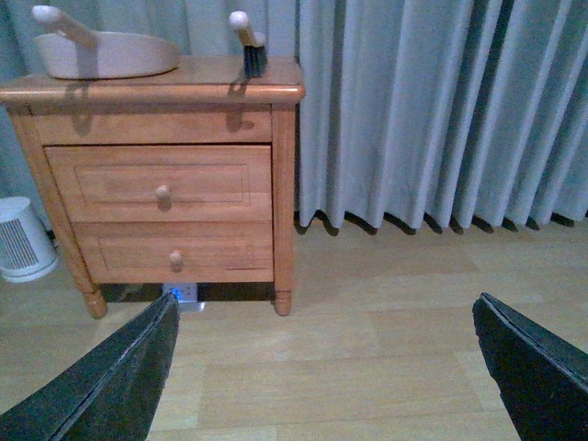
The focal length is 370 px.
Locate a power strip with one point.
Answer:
(182,292)

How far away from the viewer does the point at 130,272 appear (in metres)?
0.748

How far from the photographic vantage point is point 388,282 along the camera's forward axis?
0.990m

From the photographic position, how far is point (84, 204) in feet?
2.203

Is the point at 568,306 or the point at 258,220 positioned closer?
the point at 258,220

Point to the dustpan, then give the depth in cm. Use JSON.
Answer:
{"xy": [106, 52], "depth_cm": 57.1}

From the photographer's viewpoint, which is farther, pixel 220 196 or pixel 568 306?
pixel 568 306

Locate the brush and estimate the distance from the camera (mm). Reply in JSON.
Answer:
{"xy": [251, 47], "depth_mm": 627}

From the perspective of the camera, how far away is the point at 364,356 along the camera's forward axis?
2.524 ft

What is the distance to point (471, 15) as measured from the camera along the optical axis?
0.856 metres

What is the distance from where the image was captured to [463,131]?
990 millimetres

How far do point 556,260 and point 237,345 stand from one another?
3.192 feet

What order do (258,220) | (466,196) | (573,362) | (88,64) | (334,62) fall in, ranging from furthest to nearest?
(466,196)
(334,62)
(258,220)
(88,64)
(573,362)

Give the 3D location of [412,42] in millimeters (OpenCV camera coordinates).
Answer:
(279, -432, 861)

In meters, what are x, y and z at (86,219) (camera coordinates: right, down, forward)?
(-0.392, -0.010, 0.688)

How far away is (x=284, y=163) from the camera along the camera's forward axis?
2.122 feet

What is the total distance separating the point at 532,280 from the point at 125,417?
1.171 metres

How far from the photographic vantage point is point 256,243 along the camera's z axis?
0.734m

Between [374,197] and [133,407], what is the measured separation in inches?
41.23

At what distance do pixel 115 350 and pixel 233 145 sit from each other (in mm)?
584
